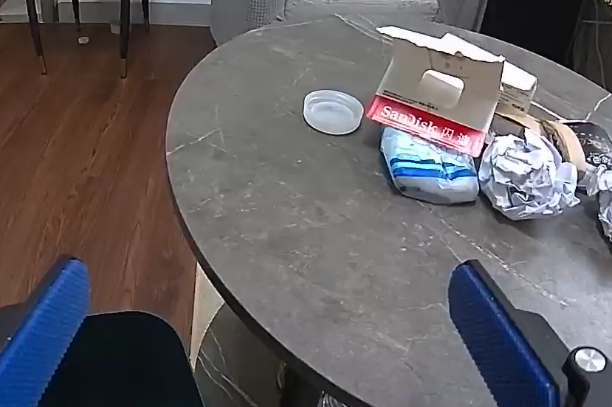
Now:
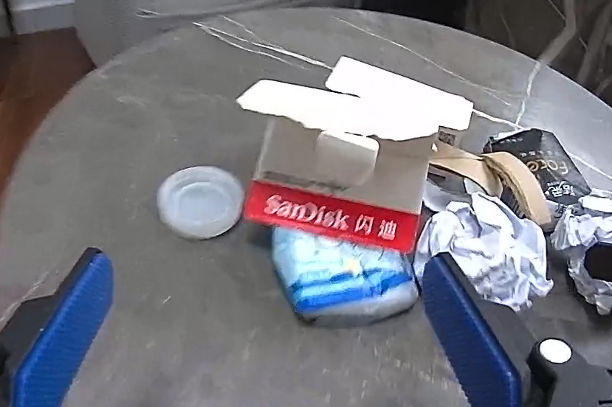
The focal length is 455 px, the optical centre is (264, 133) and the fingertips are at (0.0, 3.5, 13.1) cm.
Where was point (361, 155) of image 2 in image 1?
[450, 90]
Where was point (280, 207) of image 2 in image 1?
[390, 113]
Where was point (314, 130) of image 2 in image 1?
[421, 69]
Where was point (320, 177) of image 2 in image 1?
[420, 99]
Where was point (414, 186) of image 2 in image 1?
[484, 114]
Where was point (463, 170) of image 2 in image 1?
[525, 123]
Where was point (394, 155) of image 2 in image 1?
[473, 92]
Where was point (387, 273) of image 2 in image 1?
[459, 168]
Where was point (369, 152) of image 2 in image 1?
[456, 89]
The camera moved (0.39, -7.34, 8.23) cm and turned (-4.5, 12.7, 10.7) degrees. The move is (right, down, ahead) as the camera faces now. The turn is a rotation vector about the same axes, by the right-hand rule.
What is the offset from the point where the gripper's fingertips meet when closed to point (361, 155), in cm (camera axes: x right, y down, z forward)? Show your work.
Same point in image 1: (450, 90)
Lens distortion: small
Corrected for the turn = (450, 90) rotated by (4.5, -12.7, -10.7) degrees = (329, 34)
Disparity in y = 34 - 155 = -121 px
Pixels from centre = 34 - 133 = -99 px
Depth = (focal length * move down - pixels from centre * move ahead) / disparity = (455 * (-7.34) - (-99) * 8.23) / (-121) = (-3339.7 - (-814.77)) / (-121) = -2524.93 / (-121) = 20.9 cm
Right of the camera = (x - centre x) * depth / focal length = (361 - 264) * 20.9 / 455 = 4.5 cm
Down from the camera = (y - centre y) * depth / focal length = (155 - 133) * 20.9 / 455 = 1.0 cm
Offset = (right, down, depth) - fingertips = (4.5, 1.0, 20.9) - (0.0, 3.5, 13.1) = (4.5, -2.5, 7.8) cm
Would the fingertips close on that exact spot? no
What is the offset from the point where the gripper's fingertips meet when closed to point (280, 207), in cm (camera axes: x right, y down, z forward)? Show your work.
Same point in image 1: (390, 113)
Lens distortion: small
Corrected for the turn = (390, 113) rotated by (4.5, -12.7, -10.7) degrees = (278, 65)
Disparity in y = 65 - 207 = -142 px
Pixels from centre = 65 - 133 = -68 px
Depth = (focal length * move down - pixels from centre * move ahead) / disparity = (455 * (-7.34) - (-68) * 8.23) / (-142) = (-3339.7 - (-559.64)) / (-142) = -2780.06 / (-142) = 19.6 cm
Right of the camera = (x - centre x) * depth / focal length = (280 - 264) * 19.6 / 455 = 0.7 cm
Down from the camera = (y - centre y) * depth / focal length = (207 - 133) * 19.6 / 455 = 3.2 cm
Offset = (right, down, depth) - fingertips = (0.7, 3.2, 19.6) - (0.0, 3.5, 13.1) = (0.7, -0.3, 6.5) cm
Would the fingertips close on that exact spot? no
